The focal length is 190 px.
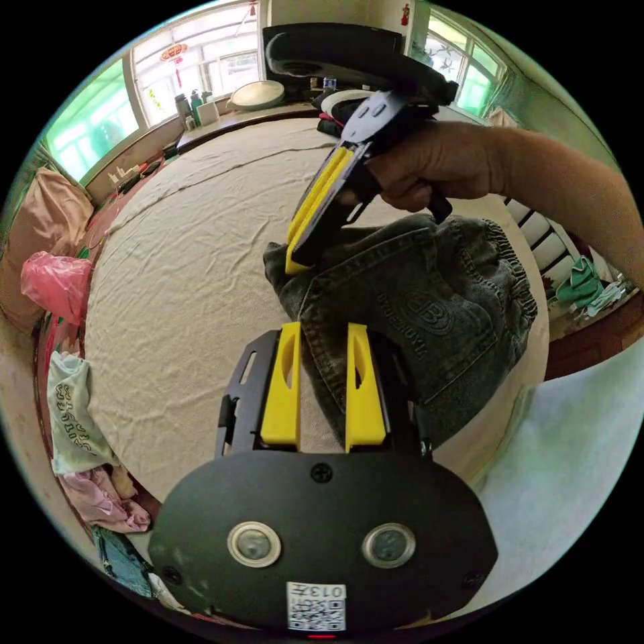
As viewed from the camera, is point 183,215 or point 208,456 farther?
point 183,215

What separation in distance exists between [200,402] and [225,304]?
6.83 inches

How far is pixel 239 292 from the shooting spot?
31.9 centimetres

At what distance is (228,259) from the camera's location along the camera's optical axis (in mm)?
342

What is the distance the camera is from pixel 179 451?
222 millimetres

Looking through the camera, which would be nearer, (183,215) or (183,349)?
(183,349)

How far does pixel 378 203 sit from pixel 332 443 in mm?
529

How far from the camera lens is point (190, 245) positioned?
1.162 feet

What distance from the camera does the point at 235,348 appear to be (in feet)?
0.941

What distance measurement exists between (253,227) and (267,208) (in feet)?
0.233

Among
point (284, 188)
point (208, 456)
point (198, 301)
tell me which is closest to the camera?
point (208, 456)

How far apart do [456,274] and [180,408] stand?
0.521 m

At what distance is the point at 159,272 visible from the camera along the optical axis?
0.330 meters

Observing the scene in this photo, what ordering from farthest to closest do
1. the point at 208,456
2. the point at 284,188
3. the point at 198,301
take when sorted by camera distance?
1. the point at 284,188
2. the point at 198,301
3. the point at 208,456

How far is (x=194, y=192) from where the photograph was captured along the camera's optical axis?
0.430 meters

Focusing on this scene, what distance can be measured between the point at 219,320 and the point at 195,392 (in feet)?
0.424

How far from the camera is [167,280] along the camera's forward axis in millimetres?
323

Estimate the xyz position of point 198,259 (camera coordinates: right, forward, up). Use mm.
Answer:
(-275, 341, 145)

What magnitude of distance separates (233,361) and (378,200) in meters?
0.493

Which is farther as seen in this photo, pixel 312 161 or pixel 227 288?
pixel 312 161

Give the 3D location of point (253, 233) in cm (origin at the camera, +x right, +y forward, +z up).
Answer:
(-15.7, 36.6, 20.2)

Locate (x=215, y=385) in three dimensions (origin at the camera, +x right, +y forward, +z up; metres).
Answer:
(-0.178, 0.265, -0.093)

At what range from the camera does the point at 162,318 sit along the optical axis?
0.969 feet
